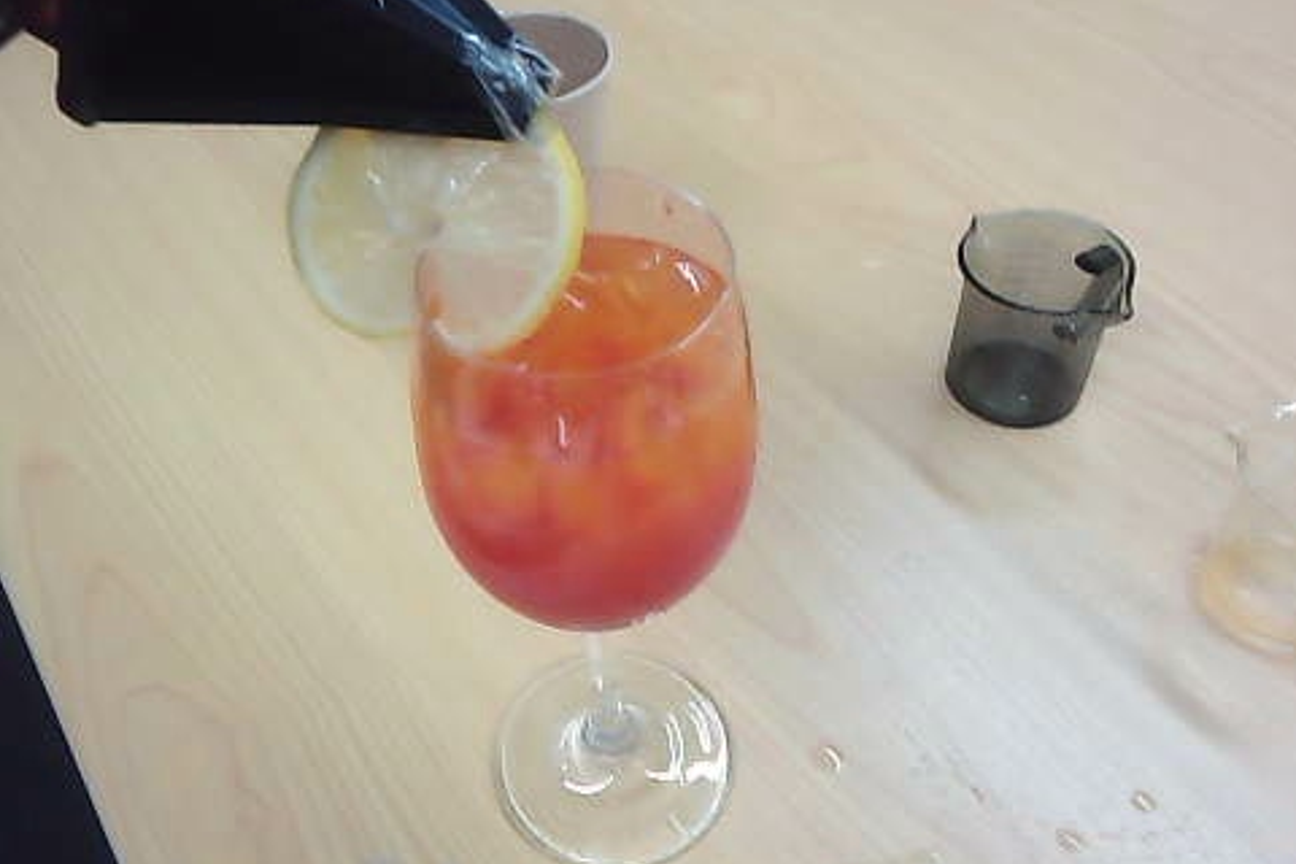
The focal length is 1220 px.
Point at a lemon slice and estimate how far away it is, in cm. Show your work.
Pixel: (382, 201)
Edges: (293, 249), (584, 225)
Size in pixels = √((584 − 293)² + (249 − 225)²) = 292 px
Actual size ≈ 5.9 cm
Depth = focal length × actual size ÷ size in pixels = 1220 × 5.9 ÷ 292 = 24.7 cm
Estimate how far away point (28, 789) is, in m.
1.232
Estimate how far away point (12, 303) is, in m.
0.568
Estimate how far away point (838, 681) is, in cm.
39.8
